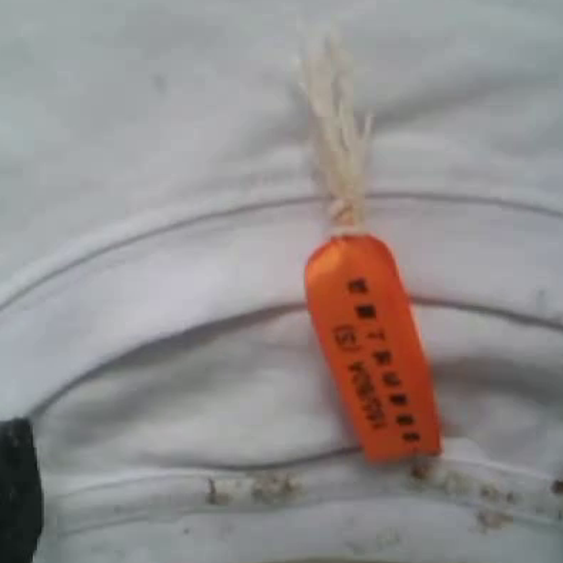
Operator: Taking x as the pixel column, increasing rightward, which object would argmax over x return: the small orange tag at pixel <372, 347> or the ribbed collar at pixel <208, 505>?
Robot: the small orange tag
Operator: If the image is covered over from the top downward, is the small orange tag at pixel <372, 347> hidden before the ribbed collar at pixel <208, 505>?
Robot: yes
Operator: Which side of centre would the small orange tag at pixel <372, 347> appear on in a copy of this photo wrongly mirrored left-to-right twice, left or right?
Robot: right
